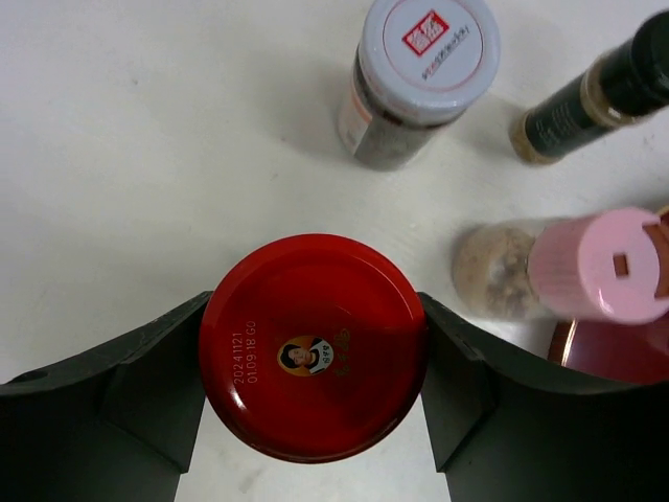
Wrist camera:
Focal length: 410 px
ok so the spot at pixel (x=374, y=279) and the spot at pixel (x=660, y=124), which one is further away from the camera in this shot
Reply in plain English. The spot at pixel (x=660, y=124), by depth.
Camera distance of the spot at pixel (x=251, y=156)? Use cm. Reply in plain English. Roughly 25.7 cm.
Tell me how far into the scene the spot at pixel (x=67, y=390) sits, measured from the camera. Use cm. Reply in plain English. The camera is 6.4 cm from the spot at pixel (x=67, y=390).
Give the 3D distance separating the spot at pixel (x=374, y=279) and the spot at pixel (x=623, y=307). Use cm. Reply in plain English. They're about 11.2 cm apart.
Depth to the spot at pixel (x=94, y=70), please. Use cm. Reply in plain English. Around 25.2 cm.
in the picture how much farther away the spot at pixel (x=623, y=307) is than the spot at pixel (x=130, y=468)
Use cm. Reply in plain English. The spot at pixel (x=623, y=307) is farther by 7.7 cm.
